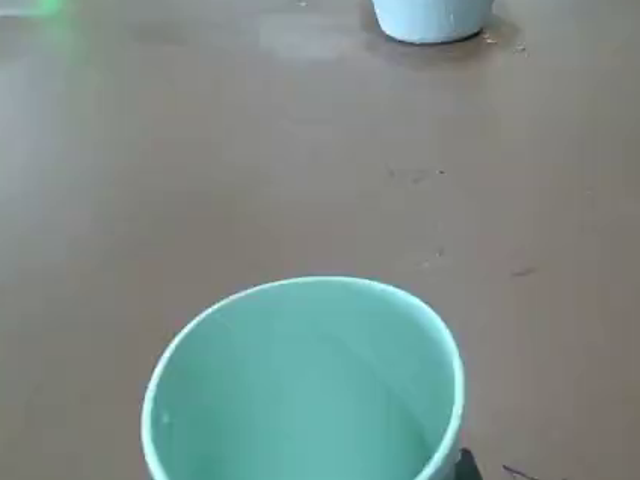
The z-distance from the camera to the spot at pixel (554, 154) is 34.5 cm.
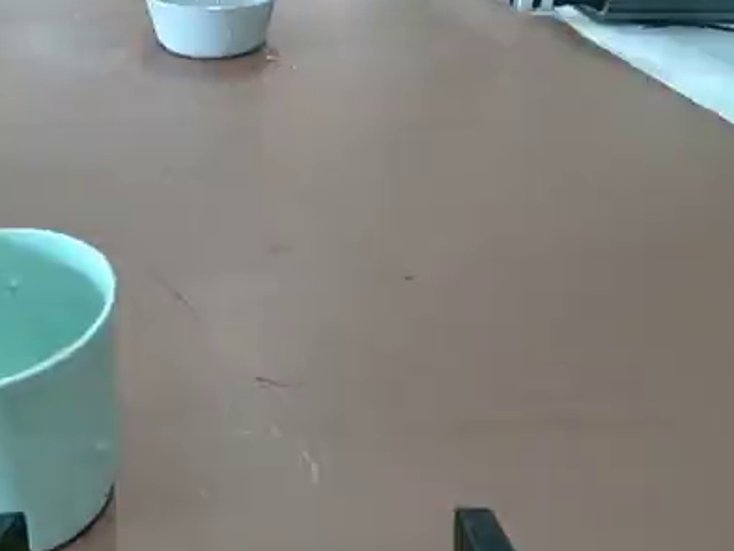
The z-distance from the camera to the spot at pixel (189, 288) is 34.4 cm.
